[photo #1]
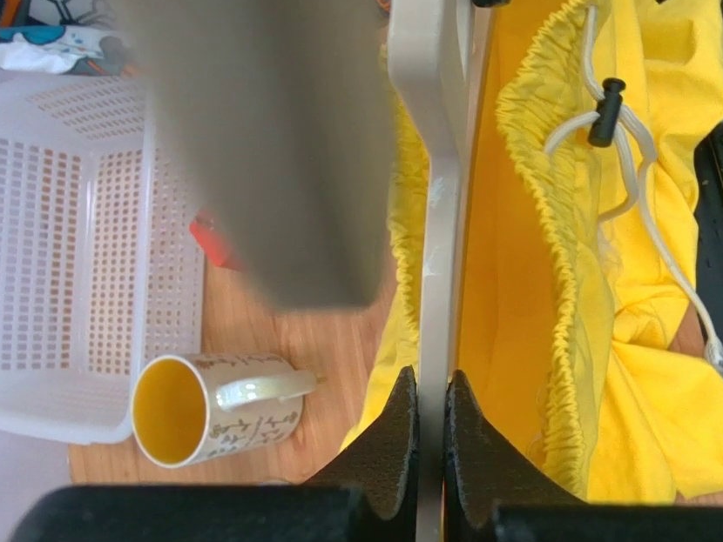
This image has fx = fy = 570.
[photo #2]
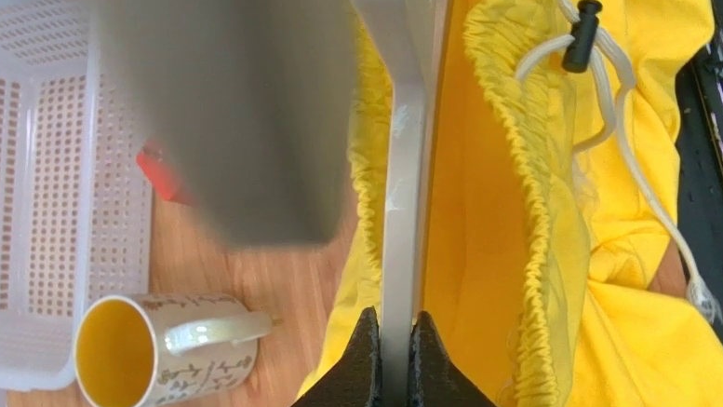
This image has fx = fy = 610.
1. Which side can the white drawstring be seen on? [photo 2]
Right.
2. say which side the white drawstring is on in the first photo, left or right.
Right.
